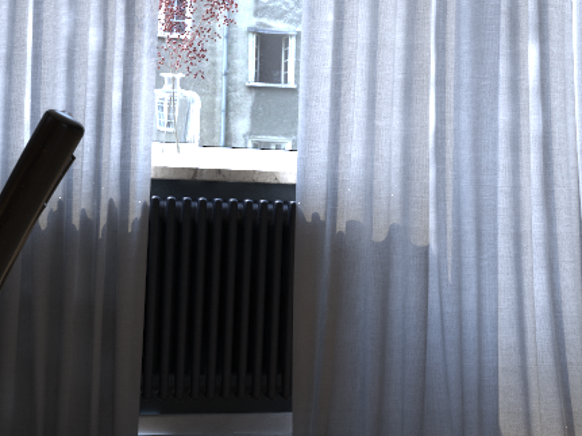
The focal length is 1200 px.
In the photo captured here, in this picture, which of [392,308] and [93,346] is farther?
[392,308]

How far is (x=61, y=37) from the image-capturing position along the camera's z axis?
3464 mm

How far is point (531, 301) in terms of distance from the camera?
12.1ft

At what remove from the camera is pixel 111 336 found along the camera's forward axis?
3530 mm

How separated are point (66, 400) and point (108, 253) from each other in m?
0.43

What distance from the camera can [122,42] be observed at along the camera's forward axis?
3507 mm

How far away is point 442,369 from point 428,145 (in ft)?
2.27

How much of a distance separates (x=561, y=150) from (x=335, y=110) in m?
0.73

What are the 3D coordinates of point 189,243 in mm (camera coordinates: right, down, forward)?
(-297, 75, 3573)

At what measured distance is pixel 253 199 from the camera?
376cm

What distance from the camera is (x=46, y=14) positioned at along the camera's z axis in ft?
11.2

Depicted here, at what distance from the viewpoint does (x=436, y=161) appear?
3643 millimetres

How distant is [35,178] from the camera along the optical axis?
79 cm

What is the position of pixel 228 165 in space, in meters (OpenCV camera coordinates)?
(-0.20, -0.17, 3.94)

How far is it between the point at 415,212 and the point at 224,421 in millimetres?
875

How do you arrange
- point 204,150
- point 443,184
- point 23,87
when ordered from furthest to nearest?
point 204,150 → point 443,184 → point 23,87

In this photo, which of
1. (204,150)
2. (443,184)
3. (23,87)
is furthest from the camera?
(204,150)

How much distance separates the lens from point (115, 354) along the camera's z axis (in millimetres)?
3478

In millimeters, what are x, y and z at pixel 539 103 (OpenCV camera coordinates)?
(785, -362, 3731)

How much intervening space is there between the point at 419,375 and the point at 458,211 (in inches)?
20.3

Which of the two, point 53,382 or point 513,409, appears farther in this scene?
point 513,409

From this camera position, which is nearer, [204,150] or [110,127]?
[110,127]

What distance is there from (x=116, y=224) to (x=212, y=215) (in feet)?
0.94
